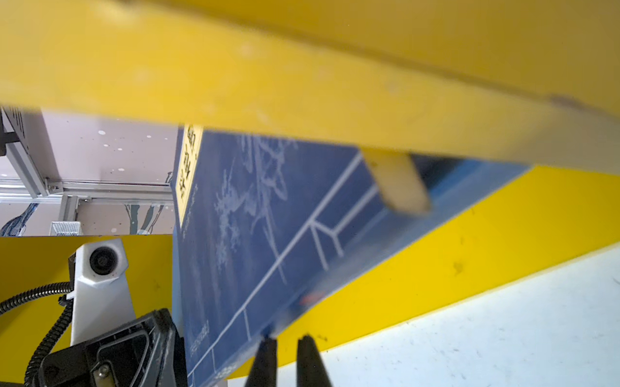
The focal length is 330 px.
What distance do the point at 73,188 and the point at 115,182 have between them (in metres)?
0.09

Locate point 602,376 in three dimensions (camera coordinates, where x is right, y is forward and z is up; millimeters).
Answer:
(130, 164, -76)

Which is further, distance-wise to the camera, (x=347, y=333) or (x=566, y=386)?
(x=347, y=333)

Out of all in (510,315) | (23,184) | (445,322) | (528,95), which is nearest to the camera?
(528,95)

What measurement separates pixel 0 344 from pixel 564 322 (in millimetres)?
531

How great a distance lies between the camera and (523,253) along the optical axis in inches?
7.07

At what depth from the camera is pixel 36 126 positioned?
0.56m

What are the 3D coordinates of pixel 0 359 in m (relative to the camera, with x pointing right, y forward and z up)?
(-0.353, 0.363, -0.176)

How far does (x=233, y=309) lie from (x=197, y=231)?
6.0 centimetres

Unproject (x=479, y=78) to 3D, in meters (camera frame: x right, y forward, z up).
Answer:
(0.019, 0.038, 0.012)

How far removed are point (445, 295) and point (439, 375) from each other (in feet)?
0.20

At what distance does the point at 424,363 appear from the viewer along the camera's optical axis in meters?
0.25

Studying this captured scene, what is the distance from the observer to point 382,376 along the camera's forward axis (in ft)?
0.96

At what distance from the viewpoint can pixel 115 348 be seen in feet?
0.74

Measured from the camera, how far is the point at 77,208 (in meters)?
0.75

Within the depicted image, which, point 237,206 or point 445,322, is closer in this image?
point 237,206

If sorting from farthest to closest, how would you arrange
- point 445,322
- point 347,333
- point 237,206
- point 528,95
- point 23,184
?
1. point 23,184
2. point 347,333
3. point 445,322
4. point 237,206
5. point 528,95

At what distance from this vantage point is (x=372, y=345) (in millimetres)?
305

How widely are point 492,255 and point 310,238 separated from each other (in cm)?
16.1

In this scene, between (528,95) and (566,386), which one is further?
(566,386)

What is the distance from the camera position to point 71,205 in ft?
2.41

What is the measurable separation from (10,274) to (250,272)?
474 millimetres

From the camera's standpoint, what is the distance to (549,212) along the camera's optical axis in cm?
16.9
